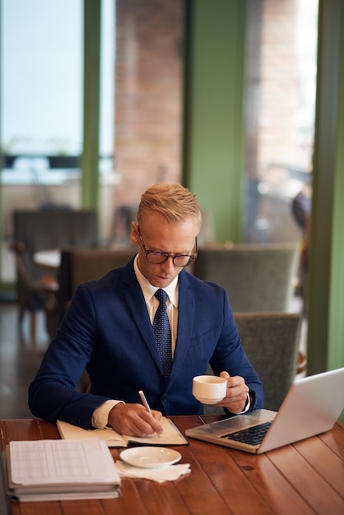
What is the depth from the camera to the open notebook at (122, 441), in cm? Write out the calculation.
Edges: (59, 435), (180, 431)
Physical size across the view ≈ 30.9 cm
Apparent size = sqrt((180 - 59)^2 + (435 - 431)^2) = 121 px
Focal length ≈ 850 px
Depth = focal length * physical size / apparent size = 850 * 30.9 / 121 = 217.1 cm
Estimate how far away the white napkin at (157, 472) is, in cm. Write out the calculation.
Edges: (116, 468), (190, 472)
Physical size across the view ≈ 17.1 cm
Apparent size = sqrt((190 - 116)^2 + (472 - 468)^2) = 74 px
Depth = focal length * physical size / apparent size = 850 * 17.1 / 74 = 196.4 cm
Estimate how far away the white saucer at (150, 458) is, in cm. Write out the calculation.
Edges: (119, 457), (181, 457)
Physical size across the view ≈ 14.8 cm
Apparent size = 181 - 119 = 62 px
Depth = focal length * physical size / apparent size = 850 * 14.8 / 62 = 202.9 cm
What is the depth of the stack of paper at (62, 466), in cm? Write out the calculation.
Edges: (6, 472), (116, 468)
Physical size across the view ≈ 24.3 cm
Apparent size = sqrt((116 - 6)^2 + (472 - 468)^2) = 110 px
Depth = focal length * physical size / apparent size = 850 * 24.3 / 110 = 187.8 cm
